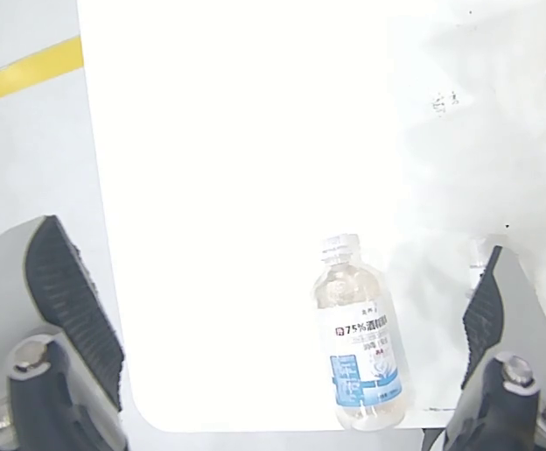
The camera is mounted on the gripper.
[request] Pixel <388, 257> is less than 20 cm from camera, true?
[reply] No.
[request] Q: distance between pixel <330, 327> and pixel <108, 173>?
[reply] It's about 33.7 cm.
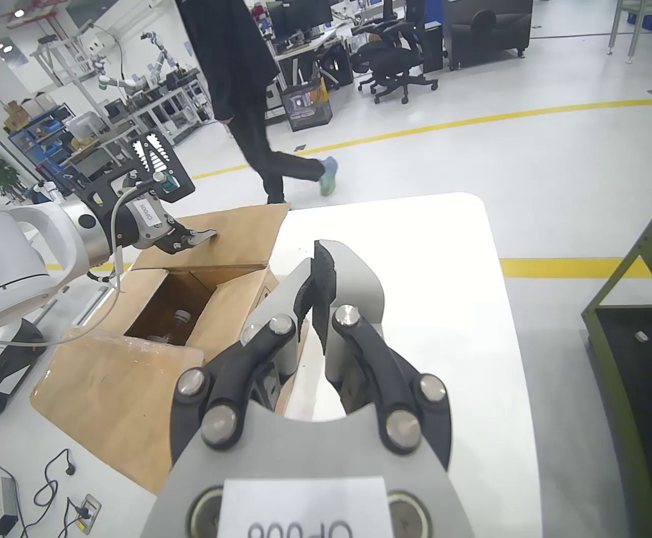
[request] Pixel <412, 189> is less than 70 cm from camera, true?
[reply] No.
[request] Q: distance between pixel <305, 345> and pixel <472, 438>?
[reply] It's about 24.7 cm.
